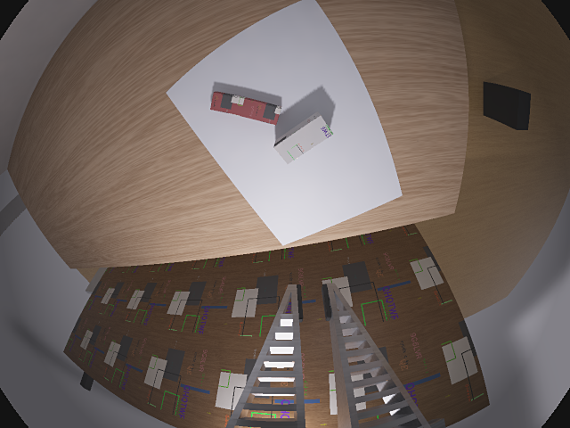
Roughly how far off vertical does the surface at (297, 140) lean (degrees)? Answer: About 90 deg
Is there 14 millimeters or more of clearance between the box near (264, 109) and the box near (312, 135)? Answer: Yes
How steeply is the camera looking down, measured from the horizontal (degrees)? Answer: About 54 deg
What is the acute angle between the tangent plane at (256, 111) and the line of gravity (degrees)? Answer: About 90 deg
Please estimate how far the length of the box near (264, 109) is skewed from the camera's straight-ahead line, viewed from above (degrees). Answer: About 76 deg
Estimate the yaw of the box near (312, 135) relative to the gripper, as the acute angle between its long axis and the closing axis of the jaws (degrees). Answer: About 38 deg
